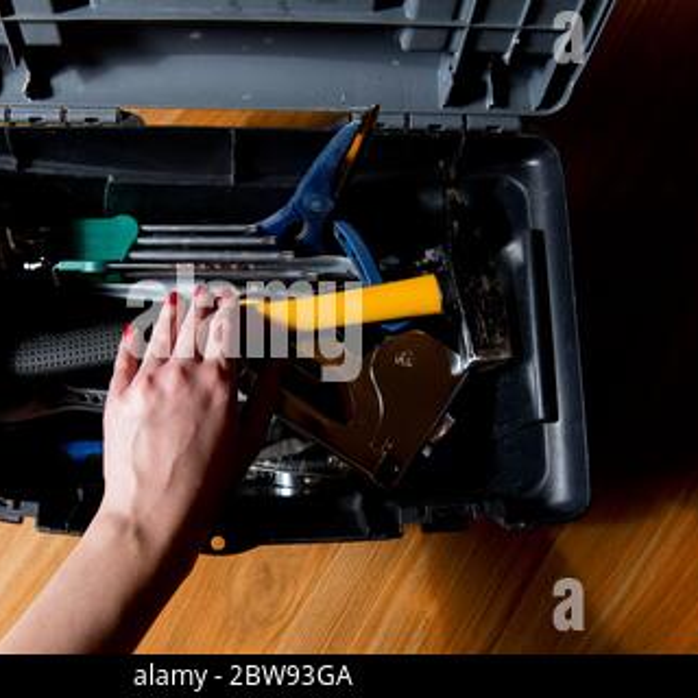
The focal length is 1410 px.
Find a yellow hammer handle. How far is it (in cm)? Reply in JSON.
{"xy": [356, 306], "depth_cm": 92.9}
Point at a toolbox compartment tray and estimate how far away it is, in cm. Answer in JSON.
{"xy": [210, 184], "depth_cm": 96.0}
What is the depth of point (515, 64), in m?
0.921
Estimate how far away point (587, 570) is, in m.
1.006
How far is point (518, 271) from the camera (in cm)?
95.5
